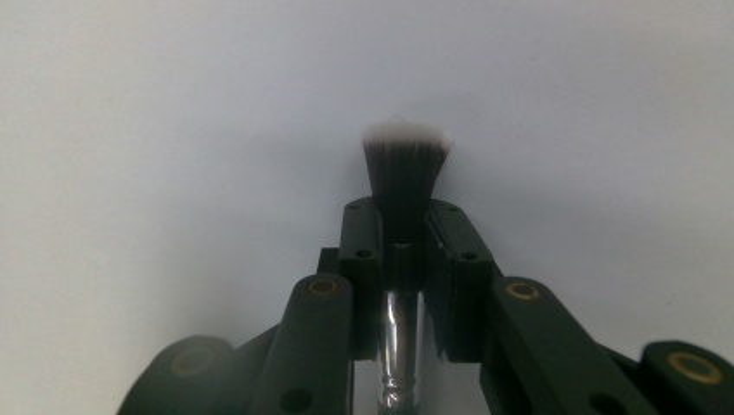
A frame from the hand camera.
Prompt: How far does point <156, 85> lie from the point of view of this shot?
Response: 110mm from the camera.

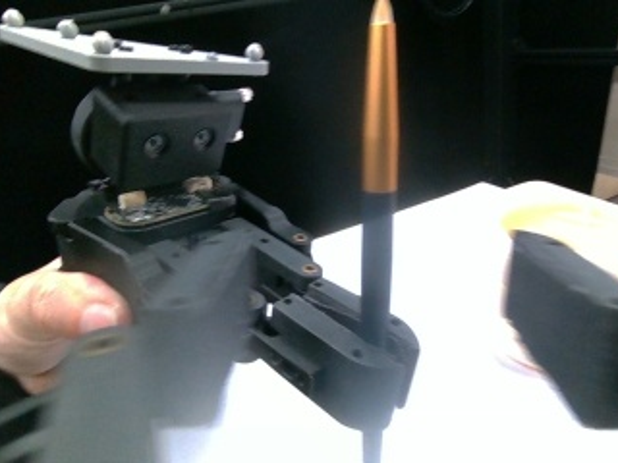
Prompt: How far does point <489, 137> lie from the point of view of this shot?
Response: 1162mm from the camera.

